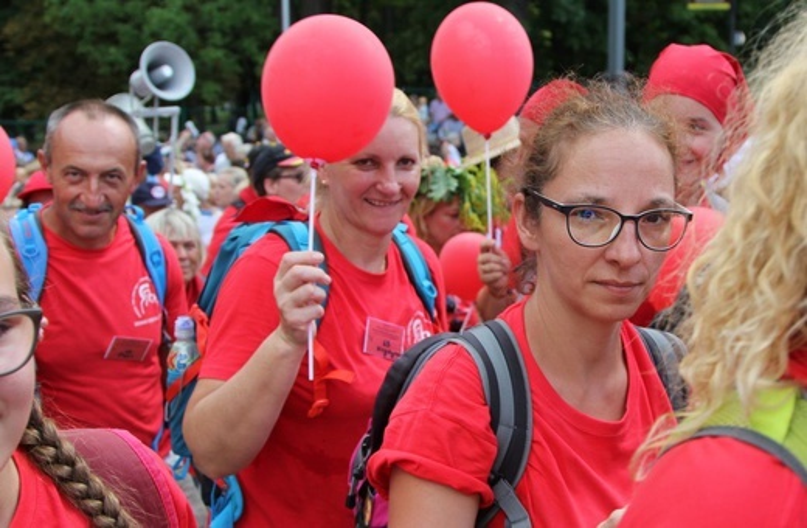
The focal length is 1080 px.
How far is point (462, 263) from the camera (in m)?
5.11
